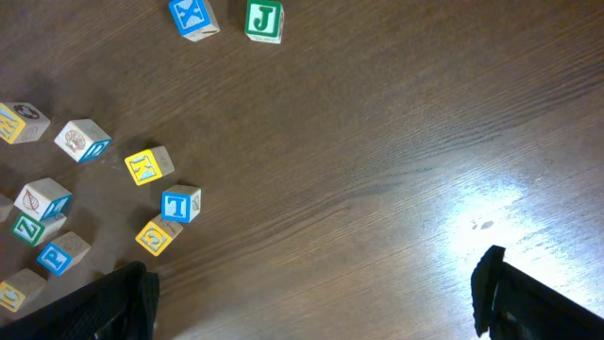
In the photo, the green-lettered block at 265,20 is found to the left of the gripper.
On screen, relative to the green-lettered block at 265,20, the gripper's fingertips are lower.
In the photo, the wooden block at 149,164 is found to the left of the gripper.
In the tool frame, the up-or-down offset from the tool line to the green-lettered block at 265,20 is 79 millimeters up.
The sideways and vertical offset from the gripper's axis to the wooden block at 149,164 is 152 millimeters left and 52 millimeters down.
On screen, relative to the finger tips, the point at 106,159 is higher.
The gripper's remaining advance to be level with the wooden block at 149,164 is 208 millimeters.
